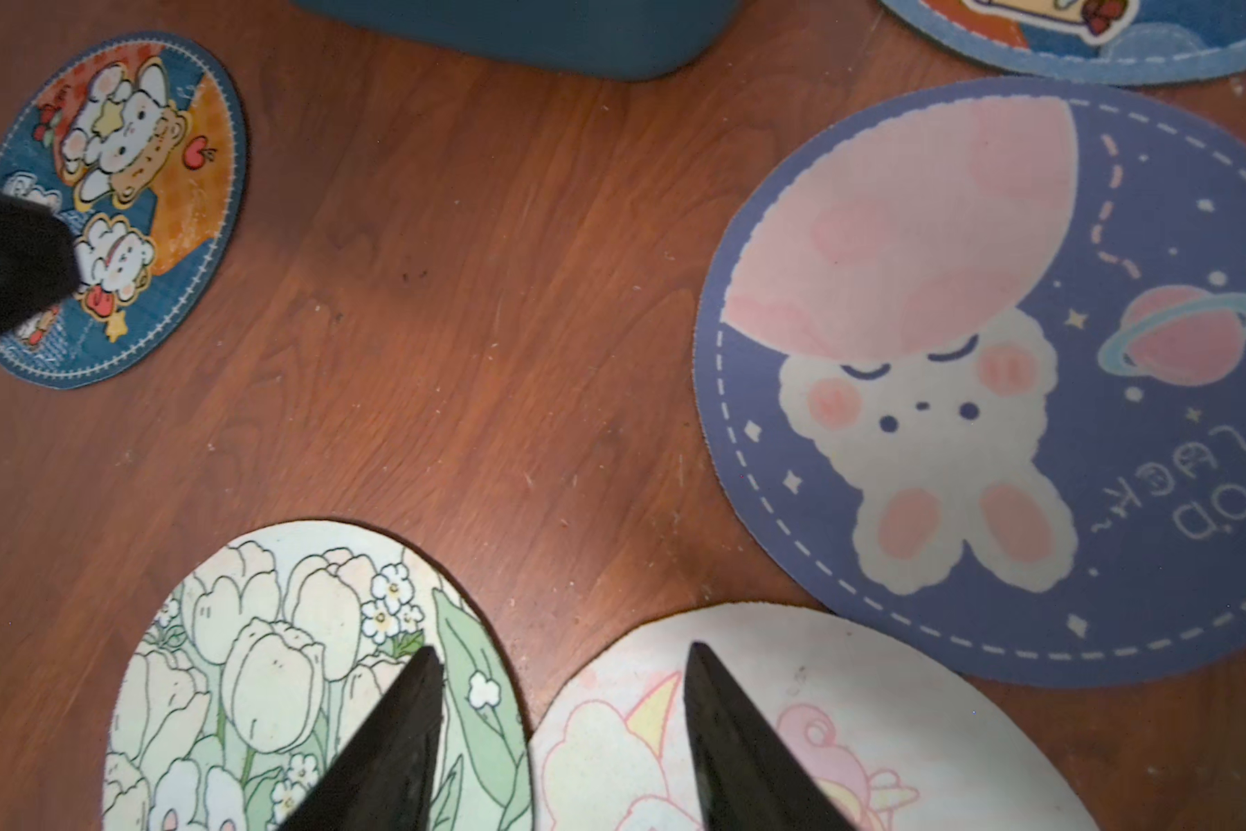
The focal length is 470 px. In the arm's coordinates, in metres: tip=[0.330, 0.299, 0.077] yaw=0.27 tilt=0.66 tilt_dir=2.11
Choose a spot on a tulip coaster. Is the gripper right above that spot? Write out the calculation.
Tulip coaster: at (286, 633)
Going straight down, the gripper lands at: (609, 603)
Offset right in the image ≈ -0.126 m
Offset up in the image ≈ -0.017 m
Image right, in the arm's axes = (cos(yaw), sin(yaw)) = (cos(0.27), sin(0.27)) = (0.964, 0.267)
Image up, in the arm's axes = (-sin(yaw), cos(yaw)) = (-0.267, 0.964)
Move = offset right × image right + offset up × image up = -0.126 × (0.964, 0.267) + (-0.017) × (-0.267, 0.964) = (-0.117, -0.050) m
New position = tip + move = (0.330, 0.299) + (-0.117, -0.050) = (0.213, 0.249) m
Length of the move = √((-0.117)² + (-0.050)²) = 0.127 m
Lined up (within 0.02 m)? 0.127 ≥ 0.02, so no
